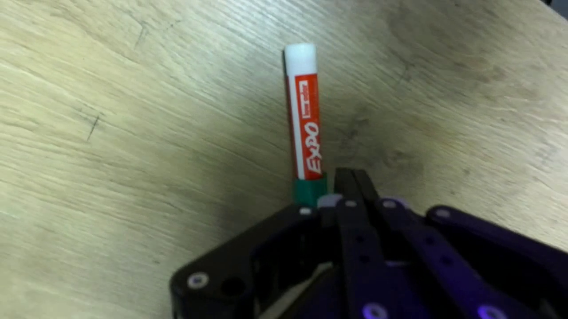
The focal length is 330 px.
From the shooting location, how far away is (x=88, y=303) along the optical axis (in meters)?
0.229

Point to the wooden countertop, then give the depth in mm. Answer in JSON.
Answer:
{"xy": [133, 186], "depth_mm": 210}

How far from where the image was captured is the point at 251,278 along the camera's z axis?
8.9cm

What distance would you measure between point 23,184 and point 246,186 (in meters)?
0.138

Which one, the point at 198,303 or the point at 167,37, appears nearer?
the point at 198,303

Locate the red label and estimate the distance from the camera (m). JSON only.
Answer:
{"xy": [310, 133], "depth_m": 0.196}

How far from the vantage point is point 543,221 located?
248 millimetres

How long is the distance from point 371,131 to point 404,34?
6.3 cm

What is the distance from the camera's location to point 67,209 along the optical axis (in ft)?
0.688

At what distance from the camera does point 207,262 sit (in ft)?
0.304

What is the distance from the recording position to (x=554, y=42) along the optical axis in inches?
8.33

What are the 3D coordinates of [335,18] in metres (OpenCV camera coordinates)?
(0.030, -0.085, 0.196)

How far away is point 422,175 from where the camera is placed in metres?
0.228

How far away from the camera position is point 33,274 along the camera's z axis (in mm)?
219

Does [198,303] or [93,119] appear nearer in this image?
[198,303]

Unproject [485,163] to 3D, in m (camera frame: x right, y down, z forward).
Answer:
(0.141, 0.003, 0.230)

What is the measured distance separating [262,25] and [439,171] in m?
0.155

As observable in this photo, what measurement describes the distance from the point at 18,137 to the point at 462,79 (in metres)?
0.278

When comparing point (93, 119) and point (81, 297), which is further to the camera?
point (81, 297)
